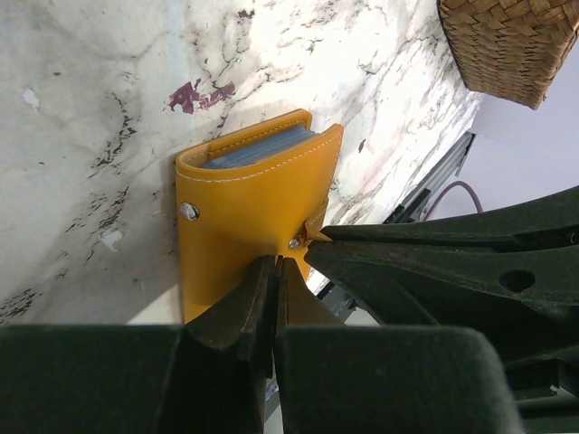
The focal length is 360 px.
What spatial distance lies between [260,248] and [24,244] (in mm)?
75

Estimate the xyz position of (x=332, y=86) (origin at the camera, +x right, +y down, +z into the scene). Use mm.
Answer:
(19, -64, 167)

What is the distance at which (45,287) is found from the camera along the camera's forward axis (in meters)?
0.09

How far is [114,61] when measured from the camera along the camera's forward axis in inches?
3.19

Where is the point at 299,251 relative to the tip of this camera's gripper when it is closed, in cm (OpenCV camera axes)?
(1.0, -0.4, 1.9)

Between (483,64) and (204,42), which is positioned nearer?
(204,42)

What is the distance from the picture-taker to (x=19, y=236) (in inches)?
3.23

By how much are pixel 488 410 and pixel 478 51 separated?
313 mm

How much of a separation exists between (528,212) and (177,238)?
0.409 feet

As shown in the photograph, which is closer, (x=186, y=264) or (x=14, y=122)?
(x=14, y=122)

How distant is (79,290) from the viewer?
0.10 meters

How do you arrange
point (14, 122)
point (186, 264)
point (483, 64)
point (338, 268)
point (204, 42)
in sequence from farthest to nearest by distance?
point (483, 64), point (338, 268), point (186, 264), point (204, 42), point (14, 122)

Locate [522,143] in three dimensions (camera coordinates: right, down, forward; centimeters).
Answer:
(39.9, -13.5, 60.9)

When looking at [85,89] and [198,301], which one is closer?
[85,89]

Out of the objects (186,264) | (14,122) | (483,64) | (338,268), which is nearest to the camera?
(14,122)

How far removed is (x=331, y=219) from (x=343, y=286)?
0.322 ft

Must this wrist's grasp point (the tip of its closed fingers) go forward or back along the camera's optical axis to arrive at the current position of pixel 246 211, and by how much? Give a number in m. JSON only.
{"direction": "back", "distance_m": 0.030}

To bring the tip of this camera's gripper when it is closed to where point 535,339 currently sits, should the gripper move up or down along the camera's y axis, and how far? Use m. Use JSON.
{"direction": "down", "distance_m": 0.020}

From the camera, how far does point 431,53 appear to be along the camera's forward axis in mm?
262

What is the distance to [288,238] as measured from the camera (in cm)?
15.1

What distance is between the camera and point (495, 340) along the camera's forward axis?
0.13 m

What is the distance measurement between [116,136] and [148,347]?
0.243 ft

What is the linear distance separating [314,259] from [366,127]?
0.11 metres

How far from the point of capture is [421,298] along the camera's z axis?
14.1cm

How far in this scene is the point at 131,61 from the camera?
84mm

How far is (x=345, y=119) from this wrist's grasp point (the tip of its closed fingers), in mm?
94

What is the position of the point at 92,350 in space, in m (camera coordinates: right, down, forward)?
(-0.018, 0.012, 0.032)
